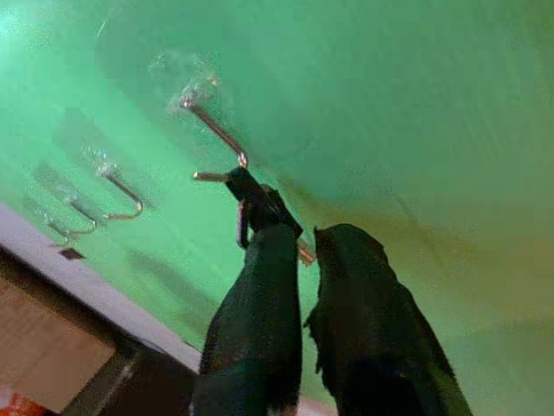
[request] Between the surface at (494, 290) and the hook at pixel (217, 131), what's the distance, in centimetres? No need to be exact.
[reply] 9 centimeters.
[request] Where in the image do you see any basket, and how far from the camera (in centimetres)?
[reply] Not in the image.
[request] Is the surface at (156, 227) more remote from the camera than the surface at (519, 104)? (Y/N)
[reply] Y.
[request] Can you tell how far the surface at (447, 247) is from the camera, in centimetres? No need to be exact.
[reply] 10 centimeters.
